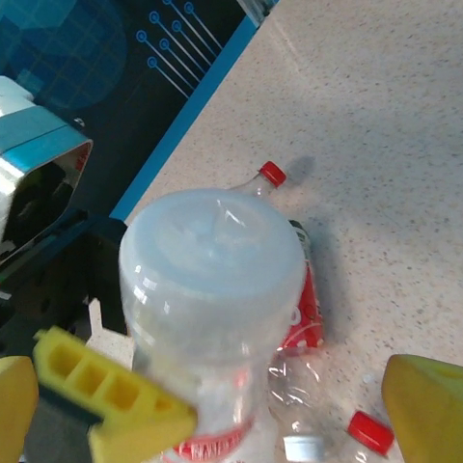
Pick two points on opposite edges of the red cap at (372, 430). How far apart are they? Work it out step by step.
Actual size ~ 1.8 cm
Endpoints: (364, 444), (377, 422)
Apparent size = sqrt((377 - 364)**2 + (444 - 422)**2) = 26 px
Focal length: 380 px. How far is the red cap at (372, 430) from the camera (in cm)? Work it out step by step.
Depth = focal length * actual size / apparent size = 380 * 1.8 / 26 = 26.3 cm
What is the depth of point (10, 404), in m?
0.08
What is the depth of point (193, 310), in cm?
10.1
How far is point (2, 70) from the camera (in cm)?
52.9
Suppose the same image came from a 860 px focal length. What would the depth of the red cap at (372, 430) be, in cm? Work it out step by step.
Depth = focal length * actual size / apparent size = 860 * 1.8 / 26 = 59.5 cm
